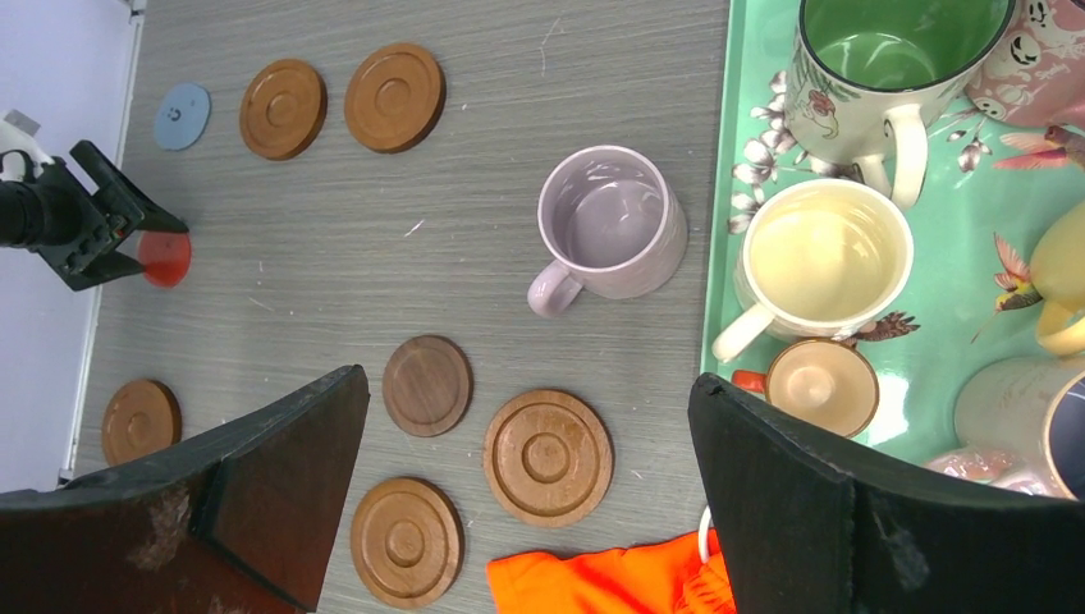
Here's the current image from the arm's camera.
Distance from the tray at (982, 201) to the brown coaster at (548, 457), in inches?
14.1
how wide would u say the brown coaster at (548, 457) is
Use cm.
10.7
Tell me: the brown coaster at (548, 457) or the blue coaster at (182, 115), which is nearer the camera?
brown coaster
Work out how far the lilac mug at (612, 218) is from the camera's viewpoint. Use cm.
45.5
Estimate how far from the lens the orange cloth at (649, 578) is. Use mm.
409
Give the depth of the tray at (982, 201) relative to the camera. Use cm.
37.1
